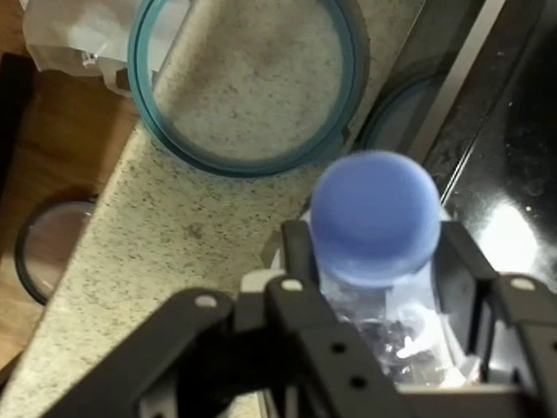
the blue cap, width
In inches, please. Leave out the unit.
1.3
